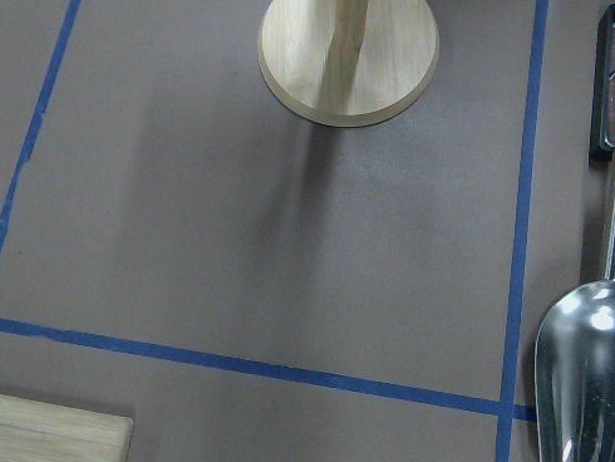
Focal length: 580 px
### Measure the straight-line distance from point 85,266 to point 374,134. Give it in mm.
250 millimetres.

### Estimate the true distance between point 594,358 and point 176,152. Give it in mm.
345 millimetres.

### How far off is point 85,266 from whoever took this picture? Give it in mm.
448 millimetres.

### Which is closest to the camera between point 594,358 and point 264,230?
Point 594,358.

### Estimate the real-world distance between point 69,377 and point 70,28. Give it in mm.
298 millimetres.

### depth from camera for point 374,134
Give it in mm.
473 millimetres.

### Tell me the distance between the camera and point 176,152. Give it in mm.
474 millimetres.

